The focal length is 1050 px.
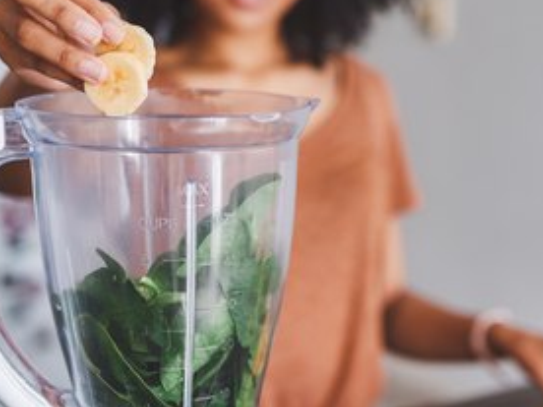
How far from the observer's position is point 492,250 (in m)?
2.93

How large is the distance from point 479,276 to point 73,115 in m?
2.48

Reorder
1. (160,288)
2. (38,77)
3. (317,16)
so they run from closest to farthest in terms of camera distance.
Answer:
(160,288) → (38,77) → (317,16)

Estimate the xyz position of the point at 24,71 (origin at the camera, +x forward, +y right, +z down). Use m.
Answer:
(0.70, -0.16, -0.09)

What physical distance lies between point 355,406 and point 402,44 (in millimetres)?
1819

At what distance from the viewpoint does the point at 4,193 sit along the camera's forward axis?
1.11 metres

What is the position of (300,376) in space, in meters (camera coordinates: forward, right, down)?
(1.48, 0.04, 0.24)

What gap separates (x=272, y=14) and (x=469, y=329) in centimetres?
49

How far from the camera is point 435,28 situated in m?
2.92

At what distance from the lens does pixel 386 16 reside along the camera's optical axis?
1.59 meters

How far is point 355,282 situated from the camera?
59.5 inches

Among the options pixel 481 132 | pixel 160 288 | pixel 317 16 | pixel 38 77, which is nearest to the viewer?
pixel 160 288

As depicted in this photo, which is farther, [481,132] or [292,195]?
[481,132]

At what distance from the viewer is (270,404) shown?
1.46 m

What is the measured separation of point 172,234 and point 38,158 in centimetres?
9

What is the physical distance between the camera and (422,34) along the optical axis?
3.02 metres

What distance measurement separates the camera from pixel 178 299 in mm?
613

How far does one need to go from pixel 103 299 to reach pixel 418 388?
2221mm

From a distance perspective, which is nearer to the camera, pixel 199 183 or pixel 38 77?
pixel 199 183

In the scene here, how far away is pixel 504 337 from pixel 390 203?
13.2 inches

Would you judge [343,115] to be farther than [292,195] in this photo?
Yes

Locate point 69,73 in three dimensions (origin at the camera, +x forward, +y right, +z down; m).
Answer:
(0.63, -0.12, -0.08)

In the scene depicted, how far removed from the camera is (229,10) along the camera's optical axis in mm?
1258
